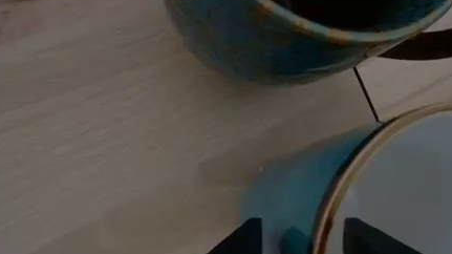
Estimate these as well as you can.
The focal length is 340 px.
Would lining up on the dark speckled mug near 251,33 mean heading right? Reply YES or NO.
NO.
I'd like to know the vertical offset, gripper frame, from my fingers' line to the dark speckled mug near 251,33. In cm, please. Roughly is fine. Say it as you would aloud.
Six centimetres up.
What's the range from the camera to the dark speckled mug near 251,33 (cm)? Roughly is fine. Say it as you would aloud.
Nine centimetres.
